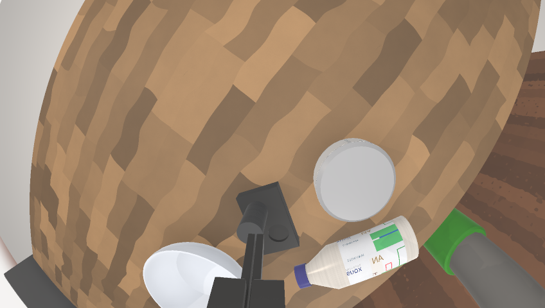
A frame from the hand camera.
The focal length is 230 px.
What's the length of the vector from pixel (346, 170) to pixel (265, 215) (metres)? 0.091 meters
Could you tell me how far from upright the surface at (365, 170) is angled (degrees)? 90°
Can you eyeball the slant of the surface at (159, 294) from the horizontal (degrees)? 79°
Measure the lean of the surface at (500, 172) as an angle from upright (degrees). 0°
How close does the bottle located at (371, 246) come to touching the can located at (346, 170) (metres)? 0.022 meters
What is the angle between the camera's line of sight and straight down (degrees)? 12°
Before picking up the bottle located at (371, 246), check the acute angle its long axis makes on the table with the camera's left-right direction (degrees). 22°
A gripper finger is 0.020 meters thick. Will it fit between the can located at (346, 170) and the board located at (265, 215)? yes
